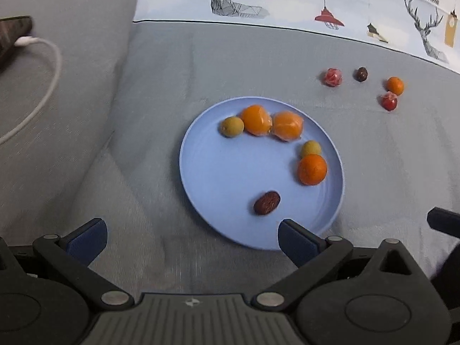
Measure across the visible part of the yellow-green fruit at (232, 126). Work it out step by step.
Physical size: about 3.2 cm
Edge pixels: (220, 132), (243, 121)
Apparent size = sqrt((243 - 220)^2 + (132 - 121)^2) = 25 px
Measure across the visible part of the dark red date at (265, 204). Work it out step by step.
Physical size: about 3.4 cm
Edge pixels: (254, 213), (278, 194)
Apparent size = sqrt((278 - 254)^2 + (213 - 194)^2) = 31 px
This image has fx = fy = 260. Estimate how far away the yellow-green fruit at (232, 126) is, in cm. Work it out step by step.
Distance from the camera = focal length * physical size / apparent size = 260 * 3.2 / 25 = 33.3 cm
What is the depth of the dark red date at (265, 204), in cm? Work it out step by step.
Distance from the camera = focal length * physical size / apparent size = 260 * 3.4 / 31 = 28.5 cm
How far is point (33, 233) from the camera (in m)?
0.162
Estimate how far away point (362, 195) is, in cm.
29.6
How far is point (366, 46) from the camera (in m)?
0.465
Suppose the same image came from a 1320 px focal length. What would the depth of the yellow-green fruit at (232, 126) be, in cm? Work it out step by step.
Distance from the camera = focal length * physical size / apparent size = 1320 * 3.2 / 25 = 169.0 cm
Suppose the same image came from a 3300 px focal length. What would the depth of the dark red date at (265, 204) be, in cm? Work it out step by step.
Distance from the camera = focal length * physical size / apparent size = 3300 * 3.4 / 31 = 361.9 cm
